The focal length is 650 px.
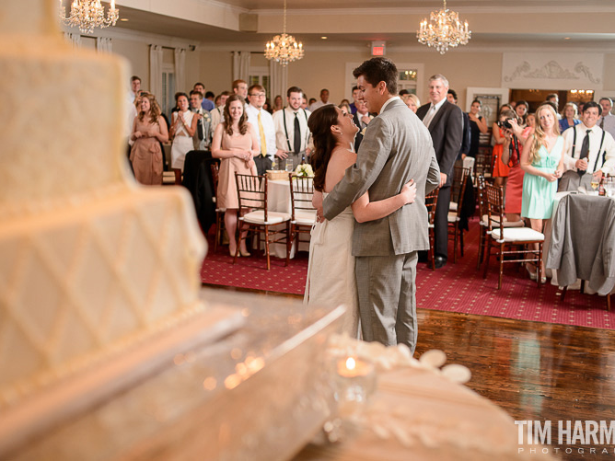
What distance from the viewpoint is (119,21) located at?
13.6 metres

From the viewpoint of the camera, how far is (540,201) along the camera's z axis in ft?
20.0

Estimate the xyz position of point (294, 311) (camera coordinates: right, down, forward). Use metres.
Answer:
(-0.03, 0.18, 1.43)

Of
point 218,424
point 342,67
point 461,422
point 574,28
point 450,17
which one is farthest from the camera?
point 342,67

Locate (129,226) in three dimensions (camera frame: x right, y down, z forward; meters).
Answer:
(-0.29, -0.01, 1.07)

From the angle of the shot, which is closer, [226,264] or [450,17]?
[226,264]

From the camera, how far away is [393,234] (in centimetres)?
316

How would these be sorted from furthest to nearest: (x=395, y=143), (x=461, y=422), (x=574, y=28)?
(x=574, y=28) > (x=395, y=143) > (x=461, y=422)

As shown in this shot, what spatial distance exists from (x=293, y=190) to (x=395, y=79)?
12.1 ft

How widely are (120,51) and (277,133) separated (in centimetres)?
747

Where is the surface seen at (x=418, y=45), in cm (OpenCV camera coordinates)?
(281, -469, 1650)

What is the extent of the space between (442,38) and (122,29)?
7677 mm

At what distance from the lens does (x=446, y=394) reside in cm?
148

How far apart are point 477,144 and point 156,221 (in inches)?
410

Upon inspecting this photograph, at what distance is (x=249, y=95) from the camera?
27.0 feet

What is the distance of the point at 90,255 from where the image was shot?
993 mm

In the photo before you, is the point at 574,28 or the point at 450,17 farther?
the point at 574,28

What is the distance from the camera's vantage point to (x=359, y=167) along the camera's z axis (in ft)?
10.1

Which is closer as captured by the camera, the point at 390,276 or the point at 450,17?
the point at 390,276

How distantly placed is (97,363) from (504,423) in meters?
0.83

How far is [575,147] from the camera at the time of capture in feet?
23.6

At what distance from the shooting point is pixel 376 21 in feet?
46.2

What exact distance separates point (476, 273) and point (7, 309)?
6.20 meters
